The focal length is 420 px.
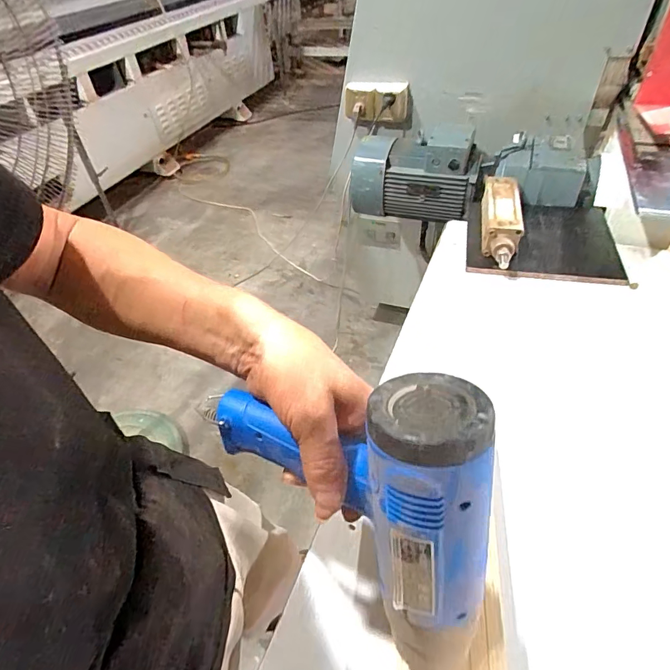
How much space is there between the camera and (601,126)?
111.3 cm

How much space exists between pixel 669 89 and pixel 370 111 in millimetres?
693

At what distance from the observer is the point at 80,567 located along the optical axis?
247 mm

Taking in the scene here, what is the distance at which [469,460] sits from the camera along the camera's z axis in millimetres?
213

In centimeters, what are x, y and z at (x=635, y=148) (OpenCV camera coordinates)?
(63.1, -39.3, 91.2)

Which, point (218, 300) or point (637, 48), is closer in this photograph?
point (218, 300)

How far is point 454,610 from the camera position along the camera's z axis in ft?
0.842

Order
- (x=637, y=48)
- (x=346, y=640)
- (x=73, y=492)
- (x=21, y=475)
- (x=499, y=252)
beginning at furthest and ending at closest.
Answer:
(x=637, y=48), (x=499, y=252), (x=346, y=640), (x=73, y=492), (x=21, y=475)

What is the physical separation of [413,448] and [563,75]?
1.166m

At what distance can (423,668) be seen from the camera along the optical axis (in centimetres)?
29.8

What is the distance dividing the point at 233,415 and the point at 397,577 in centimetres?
14.8

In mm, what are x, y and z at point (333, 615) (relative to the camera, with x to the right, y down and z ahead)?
(-3, 291, 449)

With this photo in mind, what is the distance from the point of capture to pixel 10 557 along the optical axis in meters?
0.194

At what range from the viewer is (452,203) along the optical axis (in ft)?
3.460

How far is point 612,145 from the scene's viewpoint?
1028 millimetres

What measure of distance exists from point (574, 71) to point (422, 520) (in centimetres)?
117.1

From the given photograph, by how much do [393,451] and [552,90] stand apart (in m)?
1.192

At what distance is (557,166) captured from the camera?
3.052 feet

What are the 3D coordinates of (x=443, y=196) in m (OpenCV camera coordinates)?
(0.268, -0.344, 1.057)

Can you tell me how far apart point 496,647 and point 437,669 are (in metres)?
0.131

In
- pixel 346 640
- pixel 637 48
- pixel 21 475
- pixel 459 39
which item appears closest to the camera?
pixel 21 475

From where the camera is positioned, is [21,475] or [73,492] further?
[73,492]
